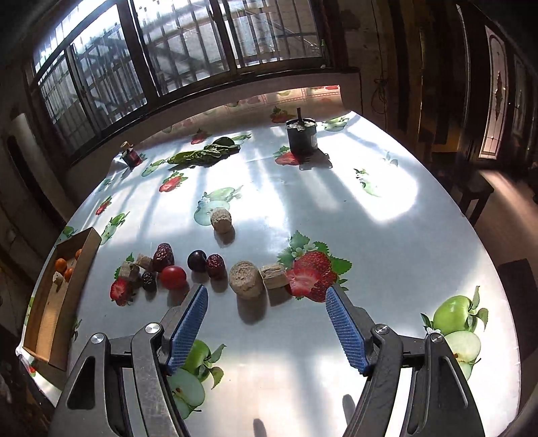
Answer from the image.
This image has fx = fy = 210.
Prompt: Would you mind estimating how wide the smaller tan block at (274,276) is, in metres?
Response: About 0.022 metres across.

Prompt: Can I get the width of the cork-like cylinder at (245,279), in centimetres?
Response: About 3.0 centimetres, judging by the image.

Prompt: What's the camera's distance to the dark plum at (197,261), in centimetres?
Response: That's 22.8 centimetres.

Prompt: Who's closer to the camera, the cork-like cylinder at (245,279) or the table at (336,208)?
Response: The cork-like cylinder, it seems.

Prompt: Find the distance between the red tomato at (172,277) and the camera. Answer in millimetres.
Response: Somewhere near 211 millimetres.

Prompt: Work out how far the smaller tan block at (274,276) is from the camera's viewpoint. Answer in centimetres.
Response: Somewhere near 19.0 centimetres.

